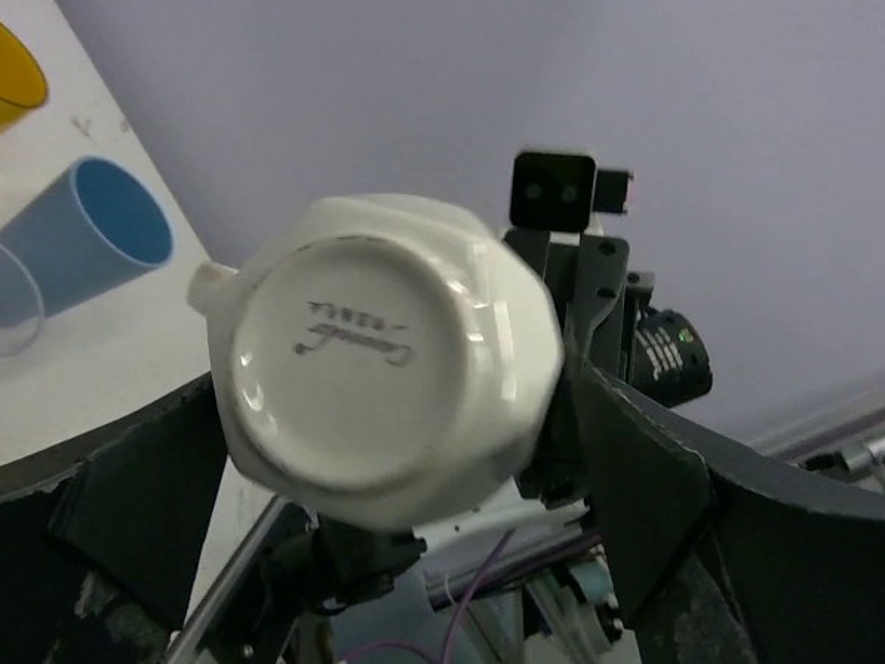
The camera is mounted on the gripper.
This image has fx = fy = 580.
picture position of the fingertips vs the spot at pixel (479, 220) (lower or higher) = lower
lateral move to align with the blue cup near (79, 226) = 21 cm to the left
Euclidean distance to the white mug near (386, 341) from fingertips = 3 cm
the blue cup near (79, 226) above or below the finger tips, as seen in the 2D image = above
